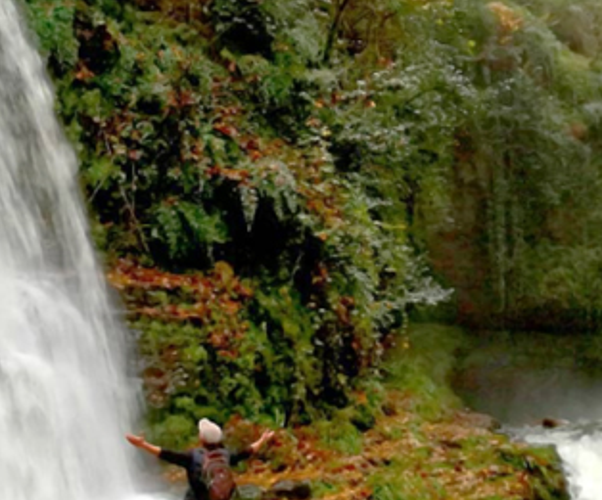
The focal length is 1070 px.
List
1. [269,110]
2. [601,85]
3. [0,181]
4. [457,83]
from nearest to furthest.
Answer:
[0,181] < [269,110] < [457,83] < [601,85]

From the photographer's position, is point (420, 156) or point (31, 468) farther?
point (420, 156)

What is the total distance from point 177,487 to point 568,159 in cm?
1175

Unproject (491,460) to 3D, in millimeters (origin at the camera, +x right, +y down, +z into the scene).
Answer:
(2051, 2288, 11941)

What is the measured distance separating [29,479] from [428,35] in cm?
1068

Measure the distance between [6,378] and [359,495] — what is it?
11.6 feet

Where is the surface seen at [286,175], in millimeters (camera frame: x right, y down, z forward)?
(-176, -875, 12520)

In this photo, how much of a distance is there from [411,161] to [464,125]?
2047mm

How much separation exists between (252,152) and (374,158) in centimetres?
247

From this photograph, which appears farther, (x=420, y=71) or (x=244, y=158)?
(x=420, y=71)

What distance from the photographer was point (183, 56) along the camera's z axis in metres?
13.0

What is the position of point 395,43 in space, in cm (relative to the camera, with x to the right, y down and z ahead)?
(145, -320, 1668)

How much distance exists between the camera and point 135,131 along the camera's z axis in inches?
482

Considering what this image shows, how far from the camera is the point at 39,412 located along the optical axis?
958cm

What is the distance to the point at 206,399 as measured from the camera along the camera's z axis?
11293 mm

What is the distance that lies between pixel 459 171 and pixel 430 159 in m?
1.00

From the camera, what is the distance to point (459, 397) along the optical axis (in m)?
18.5

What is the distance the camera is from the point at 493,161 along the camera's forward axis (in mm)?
19593

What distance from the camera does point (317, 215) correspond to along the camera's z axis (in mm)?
12802

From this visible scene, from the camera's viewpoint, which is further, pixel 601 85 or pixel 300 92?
pixel 601 85

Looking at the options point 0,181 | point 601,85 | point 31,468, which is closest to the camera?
point 31,468

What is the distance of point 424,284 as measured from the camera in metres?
16.2

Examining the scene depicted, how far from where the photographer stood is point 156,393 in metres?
11.0
